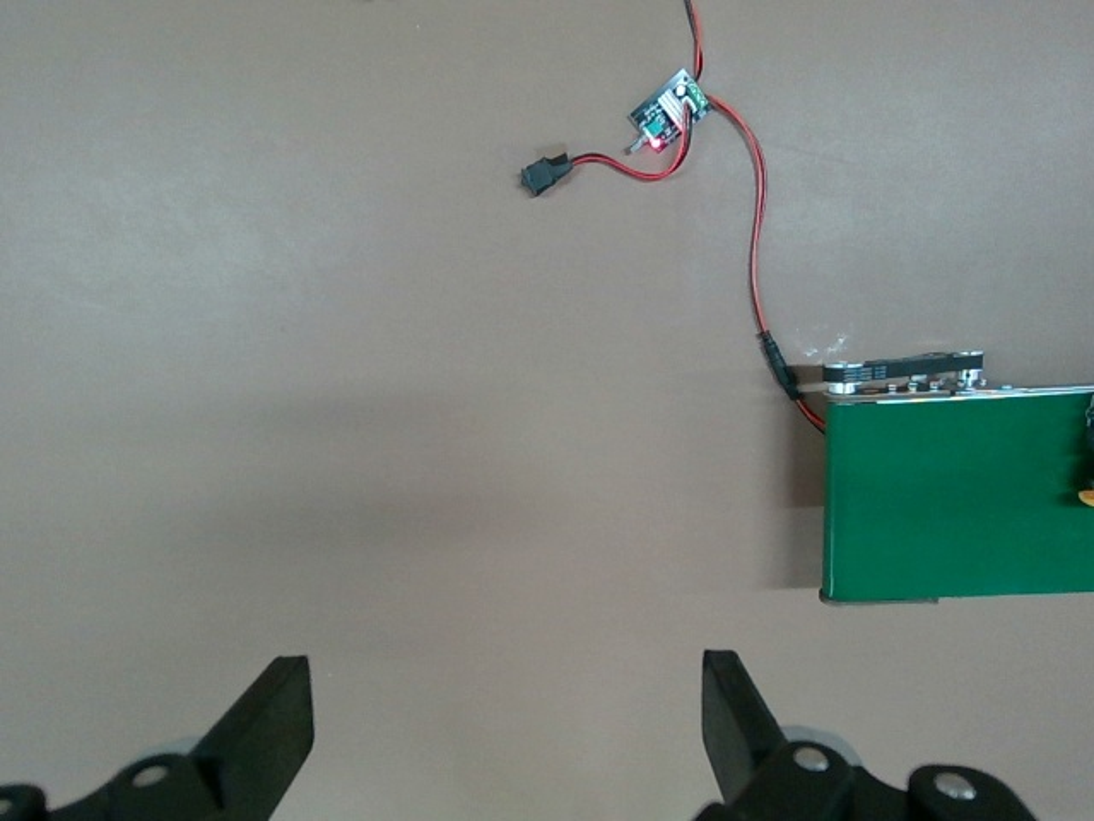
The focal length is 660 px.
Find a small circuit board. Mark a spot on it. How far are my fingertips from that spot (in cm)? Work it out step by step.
Where the fingertips would meet: pixel (510, 668), depth ≈ 16.4 cm
Small circuit board: pixel (658, 118), depth ≈ 48.5 cm
Forward = object depth − fingertip depth = 48.5 − 16.4 = 32.1 cm
Right of the fingertips ≈ 8.9 cm
Down from the fingertips ≈ -28.2 cm
Total distance = √(forward² + right² + down²) = √(32.1² + 8.9² + (-28.2)²) = 43.6 cm
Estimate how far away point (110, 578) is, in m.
0.591
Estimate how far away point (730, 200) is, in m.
0.501
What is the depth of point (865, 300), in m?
0.510
